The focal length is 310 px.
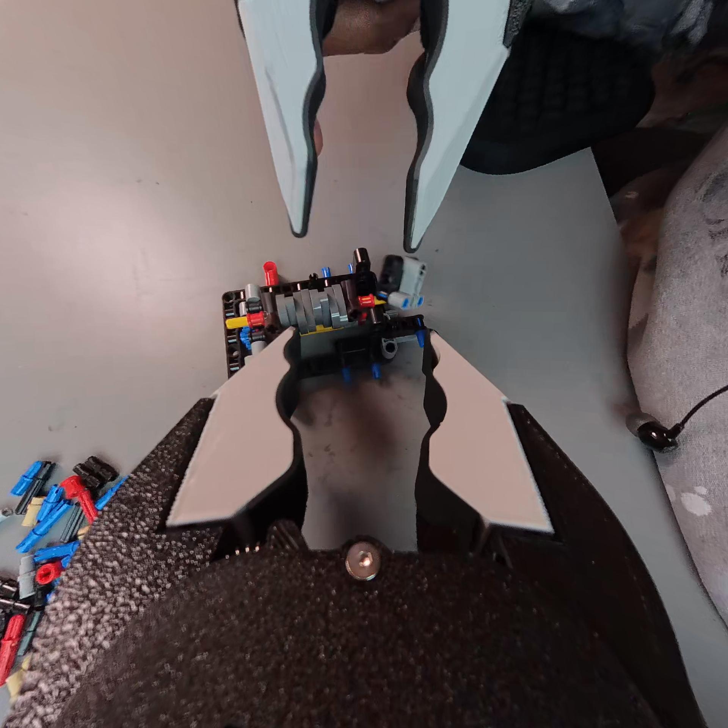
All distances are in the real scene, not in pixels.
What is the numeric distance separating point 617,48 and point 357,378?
318 millimetres

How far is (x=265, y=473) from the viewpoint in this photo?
7.1cm

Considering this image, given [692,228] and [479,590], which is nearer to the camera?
[479,590]

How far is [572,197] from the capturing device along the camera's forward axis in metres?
0.212

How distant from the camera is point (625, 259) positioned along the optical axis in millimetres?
197

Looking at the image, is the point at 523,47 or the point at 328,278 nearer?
the point at 328,278

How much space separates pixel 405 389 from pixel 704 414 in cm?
13.5

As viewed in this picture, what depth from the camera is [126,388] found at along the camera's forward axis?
0.164 m

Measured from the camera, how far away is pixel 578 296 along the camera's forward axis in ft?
0.619

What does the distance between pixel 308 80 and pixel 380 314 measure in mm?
90

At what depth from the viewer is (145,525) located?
0.197 ft

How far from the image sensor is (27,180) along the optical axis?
203mm

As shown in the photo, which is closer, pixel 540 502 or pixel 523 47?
pixel 540 502

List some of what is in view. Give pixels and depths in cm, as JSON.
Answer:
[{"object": "grey table", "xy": [118, 197], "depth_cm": 20.1}]

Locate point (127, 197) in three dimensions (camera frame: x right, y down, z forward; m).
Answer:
(-0.156, -0.110, 0.202)

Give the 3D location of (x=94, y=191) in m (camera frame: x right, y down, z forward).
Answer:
(-0.178, -0.114, 0.202)

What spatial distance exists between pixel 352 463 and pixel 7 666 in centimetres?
15.9

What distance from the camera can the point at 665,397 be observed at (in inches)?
5.92
